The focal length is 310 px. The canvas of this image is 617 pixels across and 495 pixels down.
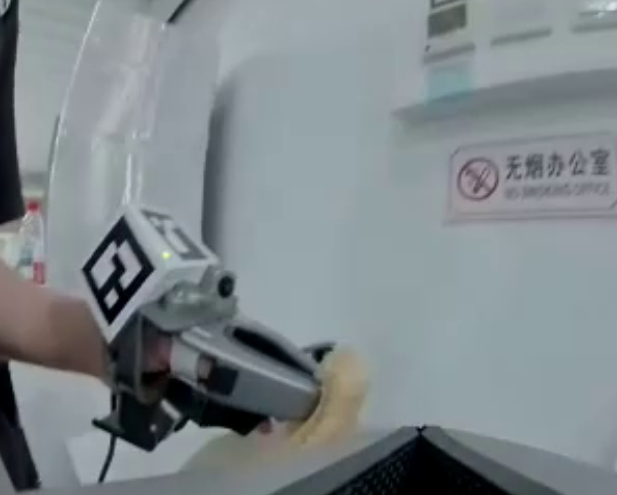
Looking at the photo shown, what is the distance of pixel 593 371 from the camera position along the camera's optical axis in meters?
0.265

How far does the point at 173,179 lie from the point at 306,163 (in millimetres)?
351

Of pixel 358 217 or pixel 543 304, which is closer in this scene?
pixel 543 304

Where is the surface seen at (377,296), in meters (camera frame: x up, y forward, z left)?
(-0.085, 0.535, -0.116)

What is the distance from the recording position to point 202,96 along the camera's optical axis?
85.5cm

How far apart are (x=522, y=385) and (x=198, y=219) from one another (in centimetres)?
81.7

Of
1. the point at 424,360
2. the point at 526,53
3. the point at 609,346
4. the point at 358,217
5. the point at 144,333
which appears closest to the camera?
the point at 144,333

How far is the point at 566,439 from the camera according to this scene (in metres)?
0.276

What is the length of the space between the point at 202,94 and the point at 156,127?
16.1cm

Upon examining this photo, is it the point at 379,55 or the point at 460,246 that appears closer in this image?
the point at 460,246

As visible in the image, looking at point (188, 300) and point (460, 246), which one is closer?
point (188, 300)

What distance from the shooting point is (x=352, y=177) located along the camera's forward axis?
59.1cm

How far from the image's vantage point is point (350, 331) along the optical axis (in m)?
0.579

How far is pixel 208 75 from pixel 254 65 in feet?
0.424

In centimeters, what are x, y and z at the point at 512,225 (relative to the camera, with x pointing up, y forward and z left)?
(3.6, 36.7, -27.2)

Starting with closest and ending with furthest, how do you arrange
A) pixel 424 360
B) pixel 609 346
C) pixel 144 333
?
pixel 144 333 → pixel 609 346 → pixel 424 360

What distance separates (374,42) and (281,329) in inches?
25.10

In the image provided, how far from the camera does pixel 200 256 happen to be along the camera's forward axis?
0.812 ft

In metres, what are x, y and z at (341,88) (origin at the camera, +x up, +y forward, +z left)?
(0.326, 0.625, -0.053)

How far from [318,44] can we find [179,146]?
41.4 centimetres

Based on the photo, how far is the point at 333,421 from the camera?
159 millimetres

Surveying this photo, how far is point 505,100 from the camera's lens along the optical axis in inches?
14.53

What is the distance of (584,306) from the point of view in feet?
0.930
